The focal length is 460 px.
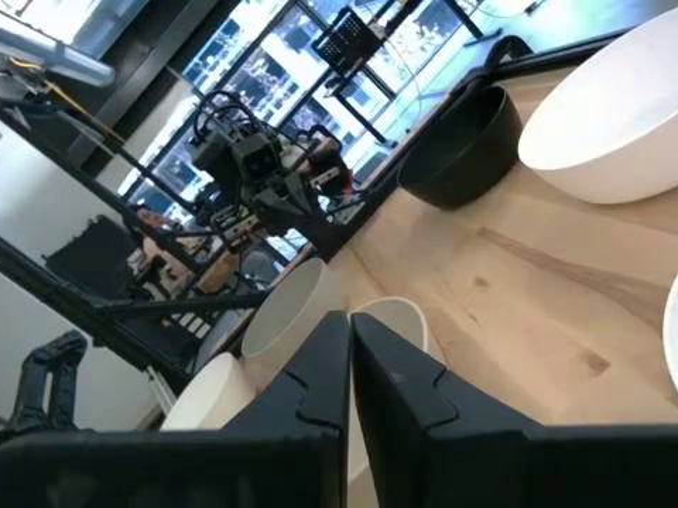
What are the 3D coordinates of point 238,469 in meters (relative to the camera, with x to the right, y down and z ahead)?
(-0.008, 0.016, 0.035)

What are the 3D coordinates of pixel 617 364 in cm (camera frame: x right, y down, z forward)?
(15.6, 6.2, 26.4)

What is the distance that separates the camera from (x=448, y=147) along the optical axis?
617 millimetres

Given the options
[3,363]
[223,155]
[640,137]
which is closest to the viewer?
[640,137]

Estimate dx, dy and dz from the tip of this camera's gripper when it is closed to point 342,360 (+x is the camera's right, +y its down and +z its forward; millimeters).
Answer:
(-4, 0, -31)

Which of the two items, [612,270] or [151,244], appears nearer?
[612,270]

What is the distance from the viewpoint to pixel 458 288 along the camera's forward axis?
433mm

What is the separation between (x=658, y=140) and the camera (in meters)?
0.284

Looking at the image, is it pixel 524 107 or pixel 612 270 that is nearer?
pixel 612 270

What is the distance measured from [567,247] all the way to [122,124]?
4904mm

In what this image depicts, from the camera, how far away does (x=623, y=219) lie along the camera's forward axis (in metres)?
0.335

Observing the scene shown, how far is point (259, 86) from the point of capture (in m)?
4.361

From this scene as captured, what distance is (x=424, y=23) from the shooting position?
175.30 inches

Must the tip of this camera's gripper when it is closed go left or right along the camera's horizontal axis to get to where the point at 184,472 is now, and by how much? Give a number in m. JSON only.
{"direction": "left", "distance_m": 0.016}

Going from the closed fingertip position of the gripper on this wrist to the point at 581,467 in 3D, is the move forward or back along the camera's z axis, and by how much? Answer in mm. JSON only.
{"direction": "back", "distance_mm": 73}

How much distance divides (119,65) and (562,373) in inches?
194.09

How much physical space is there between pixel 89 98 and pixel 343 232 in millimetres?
4588

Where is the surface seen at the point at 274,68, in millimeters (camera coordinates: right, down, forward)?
(-614, -1761, 4327)

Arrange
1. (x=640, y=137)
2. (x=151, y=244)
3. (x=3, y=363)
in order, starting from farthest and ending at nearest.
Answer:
(x=3, y=363)
(x=151, y=244)
(x=640, y=137)

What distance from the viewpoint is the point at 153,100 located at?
4.445 metres

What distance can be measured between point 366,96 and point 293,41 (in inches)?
33.95

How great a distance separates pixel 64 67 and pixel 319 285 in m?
4.036

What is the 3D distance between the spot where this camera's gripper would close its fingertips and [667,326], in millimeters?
154

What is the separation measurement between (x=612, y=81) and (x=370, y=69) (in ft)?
14.341

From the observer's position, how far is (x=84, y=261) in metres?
4.399

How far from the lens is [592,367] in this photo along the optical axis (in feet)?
0.902
